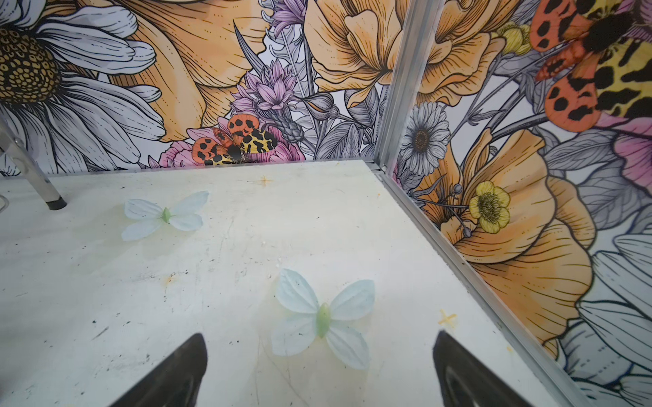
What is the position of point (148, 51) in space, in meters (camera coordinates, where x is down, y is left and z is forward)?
(-0.213, 0.242, 0.321)

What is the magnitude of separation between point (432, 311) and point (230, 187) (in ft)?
1.035

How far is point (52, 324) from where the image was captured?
193 mm

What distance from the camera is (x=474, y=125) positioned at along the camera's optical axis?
32.5 centimetres

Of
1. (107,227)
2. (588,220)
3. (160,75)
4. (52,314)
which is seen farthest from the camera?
(160,75)

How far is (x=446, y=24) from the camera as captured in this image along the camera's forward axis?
35.1 cm

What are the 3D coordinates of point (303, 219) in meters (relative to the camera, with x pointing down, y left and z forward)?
(0.009, 0.023, 0.321)

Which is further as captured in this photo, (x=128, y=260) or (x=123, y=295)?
(x=128, y=260)

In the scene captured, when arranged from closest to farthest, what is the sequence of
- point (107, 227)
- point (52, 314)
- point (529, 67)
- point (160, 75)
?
point (52, 314) → point (529, 67) → point (107, 227) → point (160, 75)

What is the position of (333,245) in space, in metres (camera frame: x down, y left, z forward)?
(0.038, -0.017, 0.289)

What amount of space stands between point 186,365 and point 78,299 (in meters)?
0.222

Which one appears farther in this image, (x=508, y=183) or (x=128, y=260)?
(x=508, y=183)

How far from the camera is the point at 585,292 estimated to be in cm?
22.5

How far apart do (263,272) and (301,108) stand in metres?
0.303

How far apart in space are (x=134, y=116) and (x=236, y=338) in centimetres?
36.5

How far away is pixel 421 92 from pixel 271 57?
0.889 feet

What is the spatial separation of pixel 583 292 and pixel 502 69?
24.8cm

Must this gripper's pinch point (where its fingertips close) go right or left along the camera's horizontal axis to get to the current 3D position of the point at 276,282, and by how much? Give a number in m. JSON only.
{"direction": "left", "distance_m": 0.047}

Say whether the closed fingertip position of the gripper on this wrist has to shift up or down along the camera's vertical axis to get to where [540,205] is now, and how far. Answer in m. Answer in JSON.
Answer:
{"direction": "up", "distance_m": 0.059}

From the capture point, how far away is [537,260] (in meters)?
0.263

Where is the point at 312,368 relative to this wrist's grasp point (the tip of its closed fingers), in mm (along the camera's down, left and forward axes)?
(69, 7, 92)

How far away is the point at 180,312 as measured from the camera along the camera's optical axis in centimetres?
21.1

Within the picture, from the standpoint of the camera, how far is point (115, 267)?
23.8 centimetres

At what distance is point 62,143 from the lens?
352 millimetres

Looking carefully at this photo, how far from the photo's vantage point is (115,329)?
0.195 metres

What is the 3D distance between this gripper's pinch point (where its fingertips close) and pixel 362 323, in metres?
0.138

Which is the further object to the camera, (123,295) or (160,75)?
(160,75)
